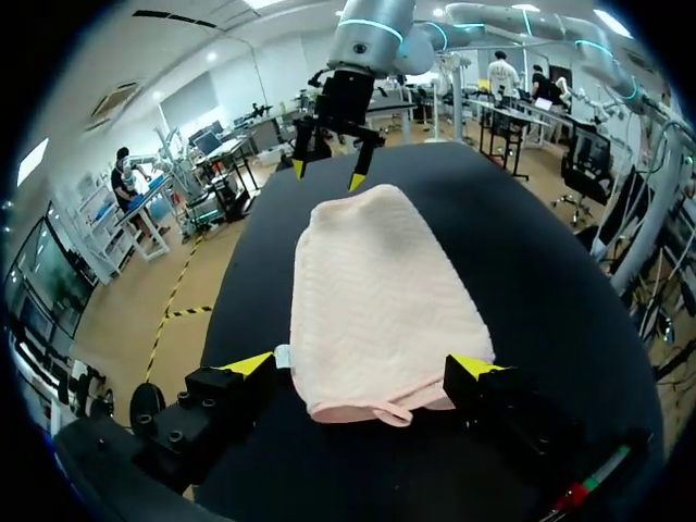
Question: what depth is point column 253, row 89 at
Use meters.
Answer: 2.90 meters.

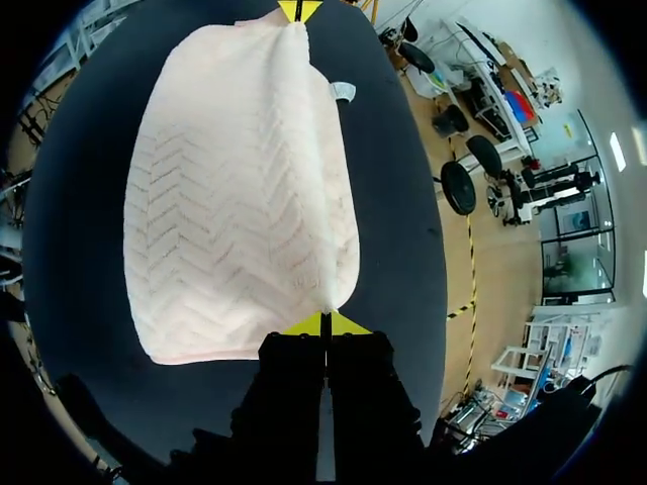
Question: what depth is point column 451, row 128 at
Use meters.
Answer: 1.35 meters.

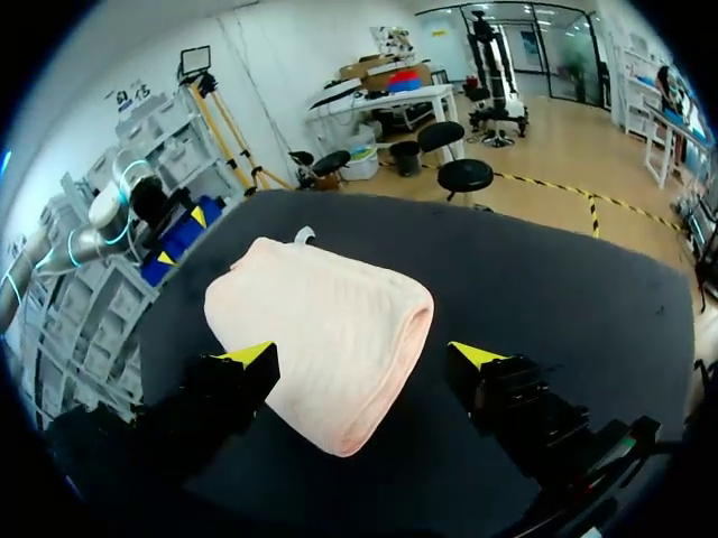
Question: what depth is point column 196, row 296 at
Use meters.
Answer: 0.46 meters.

